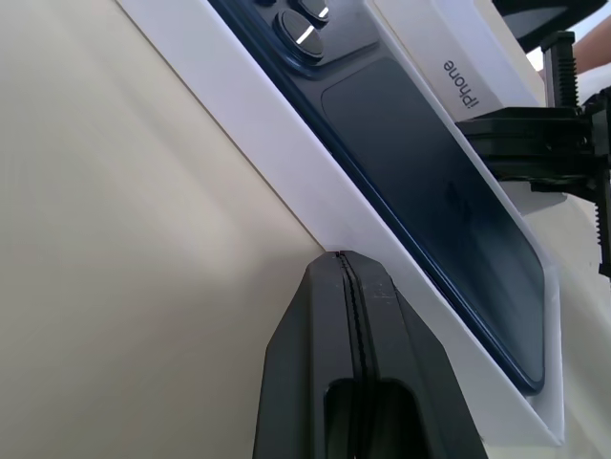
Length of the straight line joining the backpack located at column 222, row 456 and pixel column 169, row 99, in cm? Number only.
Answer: no backpack in this image
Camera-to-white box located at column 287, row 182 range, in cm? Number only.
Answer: 9.9
